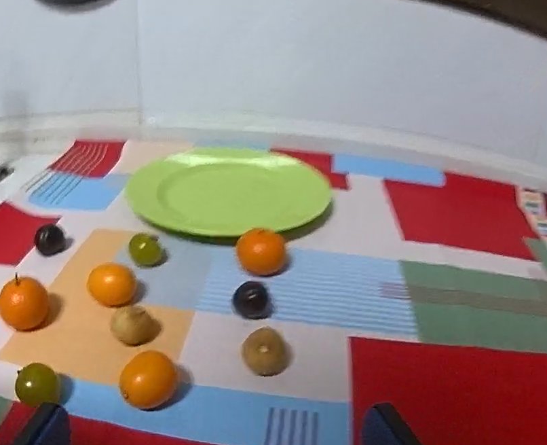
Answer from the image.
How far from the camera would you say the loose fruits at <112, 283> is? 0.278 metres.
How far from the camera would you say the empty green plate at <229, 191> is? 0.462 metres.
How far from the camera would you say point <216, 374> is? 0.244 metres.
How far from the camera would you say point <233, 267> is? 0.345 metres.
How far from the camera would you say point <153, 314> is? 0.287 metres.
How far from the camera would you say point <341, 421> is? 0.220 metres.
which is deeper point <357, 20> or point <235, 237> Point <357, 20>.
